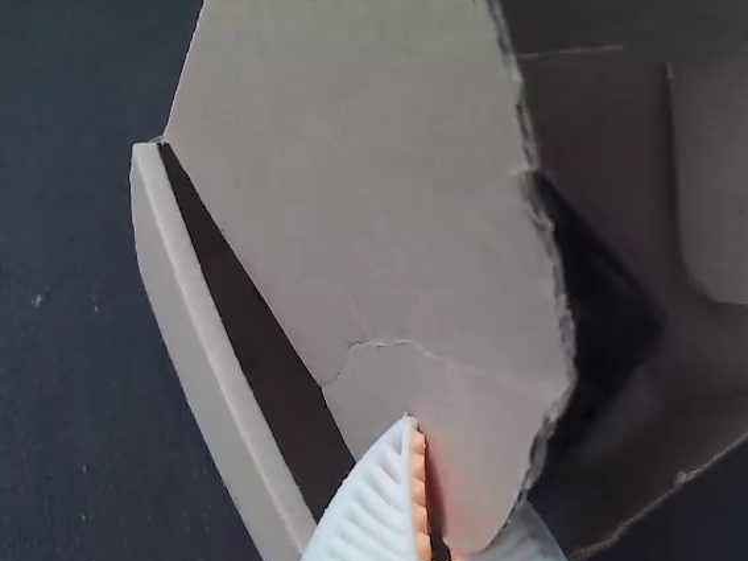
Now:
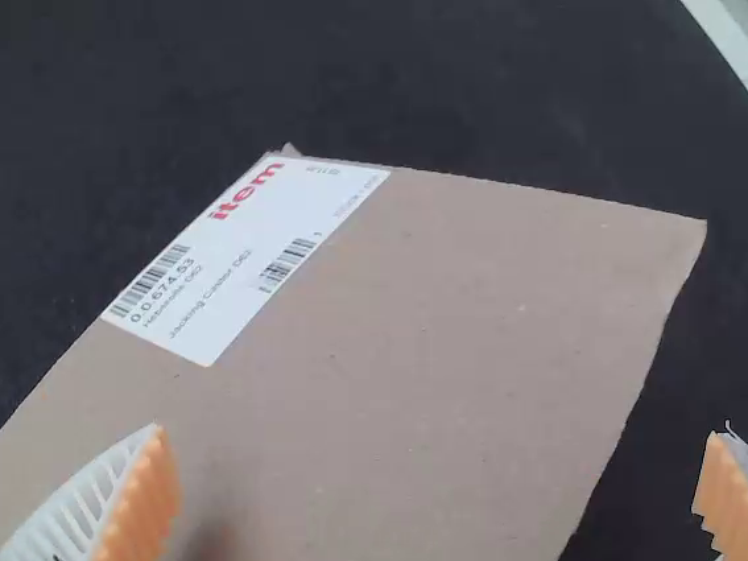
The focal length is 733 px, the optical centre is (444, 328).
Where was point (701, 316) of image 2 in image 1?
out of view
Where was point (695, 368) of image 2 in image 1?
out of view
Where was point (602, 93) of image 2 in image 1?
out of view
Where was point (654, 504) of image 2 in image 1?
out of view
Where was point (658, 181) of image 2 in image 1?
out of view
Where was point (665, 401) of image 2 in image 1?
out of view
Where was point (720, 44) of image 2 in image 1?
out of view
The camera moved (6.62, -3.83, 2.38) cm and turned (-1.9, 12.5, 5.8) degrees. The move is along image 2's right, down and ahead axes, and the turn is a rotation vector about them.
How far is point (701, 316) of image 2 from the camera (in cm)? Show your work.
In image 1: out of view, so can't triangulate
Depth by eye ≈ 41.1 cm
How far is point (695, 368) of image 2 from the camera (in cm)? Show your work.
In image 1: out of view, so can't triangulate
Depth by eye ≈ 39.1 cm
